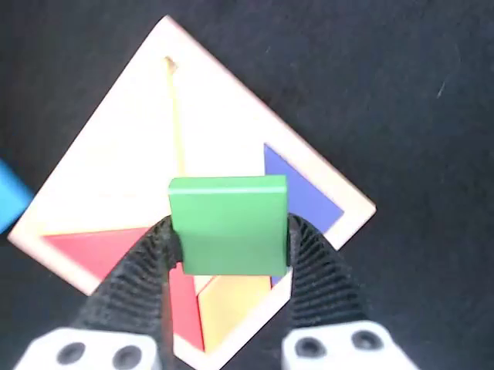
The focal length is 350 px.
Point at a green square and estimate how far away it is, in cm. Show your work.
Pixel: (227, 223)
Edges: (174, 228), (288, 225)
Apparent size = √((288 - 174)² + (228 - 225)²) = 114 px
True size ≈ 3.9 cm
Distance from the camera = focal length × true size / apparent size = 350 × 3.9 / 114 = 12.0 cm
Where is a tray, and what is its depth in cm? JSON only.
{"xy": [355, 204], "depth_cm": 15.8}
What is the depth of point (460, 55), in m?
0.149
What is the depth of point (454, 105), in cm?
15.4
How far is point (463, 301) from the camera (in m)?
0.175
